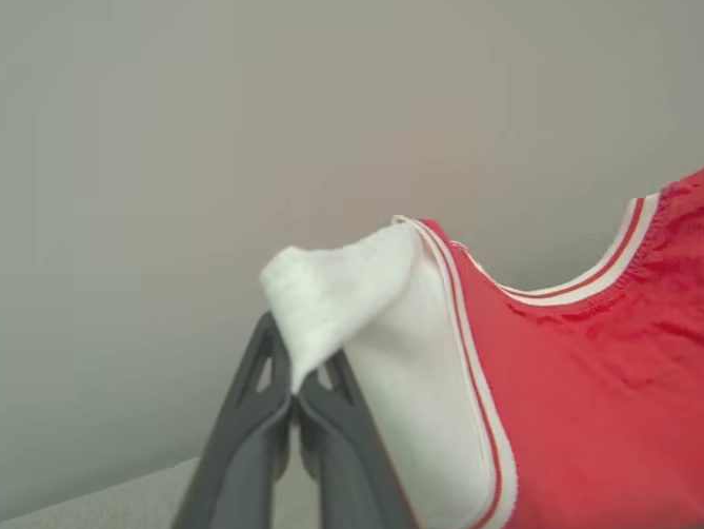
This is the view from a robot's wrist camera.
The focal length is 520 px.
Does the camera see point (647, 207) at a greater distance than point (69, 273)?
No.
Would you say point (160, 274) lies more than 30 centimetres from where the camera is?
Yes.
Point (2, 26) or point (538, 200), farther from camera?
Point (538, 200) sits farther back.
